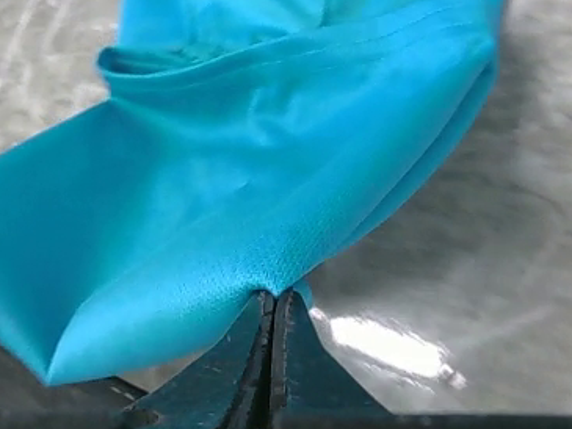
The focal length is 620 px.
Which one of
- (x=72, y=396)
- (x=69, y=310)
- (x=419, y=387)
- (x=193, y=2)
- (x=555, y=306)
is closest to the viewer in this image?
(x=69, y=310)

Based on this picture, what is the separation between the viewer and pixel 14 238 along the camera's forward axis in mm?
242

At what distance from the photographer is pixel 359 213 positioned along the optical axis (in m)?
0.193

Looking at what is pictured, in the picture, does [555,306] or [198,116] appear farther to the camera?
[198,116]

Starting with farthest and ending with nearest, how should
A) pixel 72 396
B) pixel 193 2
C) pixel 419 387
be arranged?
1. pixel 72 396
2. pixel 193 2
3. pixel 419 387

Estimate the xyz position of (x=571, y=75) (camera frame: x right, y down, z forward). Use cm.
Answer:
(12.4, -6.0, 26.4)

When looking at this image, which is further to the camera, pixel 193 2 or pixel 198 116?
pixel 193 2

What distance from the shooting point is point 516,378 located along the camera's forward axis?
0.266 metres

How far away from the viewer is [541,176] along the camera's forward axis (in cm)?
26.8

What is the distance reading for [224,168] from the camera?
0.992 ft

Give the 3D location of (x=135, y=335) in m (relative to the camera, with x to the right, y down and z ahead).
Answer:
(-0.046, 0.037, 0.189)

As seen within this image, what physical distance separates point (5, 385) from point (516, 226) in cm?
34.0

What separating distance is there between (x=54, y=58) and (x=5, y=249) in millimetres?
216

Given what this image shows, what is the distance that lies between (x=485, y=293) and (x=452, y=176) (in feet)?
0.184

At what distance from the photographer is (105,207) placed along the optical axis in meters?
0.277

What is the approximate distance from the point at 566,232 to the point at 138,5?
0.866ft

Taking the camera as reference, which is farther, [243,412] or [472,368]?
[472,368]

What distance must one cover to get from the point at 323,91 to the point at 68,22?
215 millimetres

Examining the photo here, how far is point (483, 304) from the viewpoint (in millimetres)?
275

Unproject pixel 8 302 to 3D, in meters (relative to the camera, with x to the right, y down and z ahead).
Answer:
(-0.102, 0.033, 0.227)

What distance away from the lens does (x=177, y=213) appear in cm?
29.4

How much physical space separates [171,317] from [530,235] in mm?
169

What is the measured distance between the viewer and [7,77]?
0.434 m
